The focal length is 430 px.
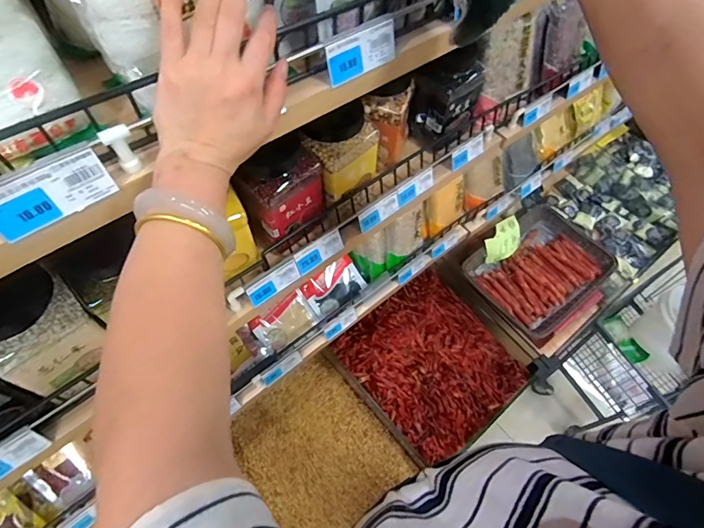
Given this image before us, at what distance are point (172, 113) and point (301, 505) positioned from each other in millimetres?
978

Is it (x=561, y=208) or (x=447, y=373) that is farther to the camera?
(x=561, y=208)

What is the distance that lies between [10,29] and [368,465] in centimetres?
104.8

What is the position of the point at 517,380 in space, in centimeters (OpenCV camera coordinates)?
(44.9, 31.5, 114.1)

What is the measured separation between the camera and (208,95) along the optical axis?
1.041ft

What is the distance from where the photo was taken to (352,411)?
114.2 cm

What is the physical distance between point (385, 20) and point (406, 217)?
50.6cm

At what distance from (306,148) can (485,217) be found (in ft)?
2.075

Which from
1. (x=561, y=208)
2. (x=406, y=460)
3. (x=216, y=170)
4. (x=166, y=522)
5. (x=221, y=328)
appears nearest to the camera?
(x=166, y=522)

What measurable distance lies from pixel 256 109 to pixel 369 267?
0.635m

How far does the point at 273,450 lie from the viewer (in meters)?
1.094

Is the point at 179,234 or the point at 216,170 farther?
the point at 216,170

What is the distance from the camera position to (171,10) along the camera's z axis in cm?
30.5

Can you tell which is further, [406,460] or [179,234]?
[406,460]

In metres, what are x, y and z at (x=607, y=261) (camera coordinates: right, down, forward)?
(0.772, -0.007, 1.263)

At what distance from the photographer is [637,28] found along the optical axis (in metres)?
0.274

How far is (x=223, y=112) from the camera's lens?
32.7 centimetres

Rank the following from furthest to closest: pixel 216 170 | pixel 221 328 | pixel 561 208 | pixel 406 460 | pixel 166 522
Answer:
1. pixel 561 208
2. pixel 406 460
3. pixel 216 170
4. pixel 221 328
5. pixel 166 522

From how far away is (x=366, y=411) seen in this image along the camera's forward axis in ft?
3.732

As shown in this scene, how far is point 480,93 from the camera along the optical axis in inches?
29.97

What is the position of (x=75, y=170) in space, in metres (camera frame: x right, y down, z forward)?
(-0.200, -0.068, 0.320)

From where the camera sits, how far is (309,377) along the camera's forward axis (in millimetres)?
1198

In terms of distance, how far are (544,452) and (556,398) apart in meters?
1.821
